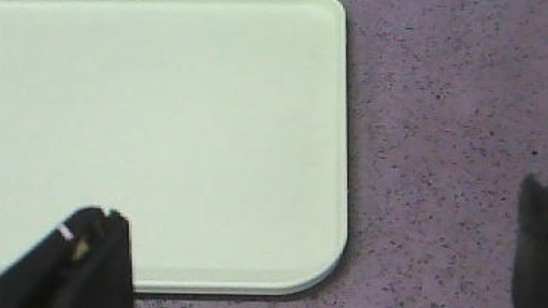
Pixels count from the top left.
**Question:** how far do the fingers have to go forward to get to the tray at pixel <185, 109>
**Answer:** The tray at pixel <185, 109>: 31.7 cm.

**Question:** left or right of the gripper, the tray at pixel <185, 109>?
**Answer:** Pretty sure it's left.

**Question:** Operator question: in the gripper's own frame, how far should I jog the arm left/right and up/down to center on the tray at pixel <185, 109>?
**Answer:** Go 8.0 cm to the left and 12.1 cm down.

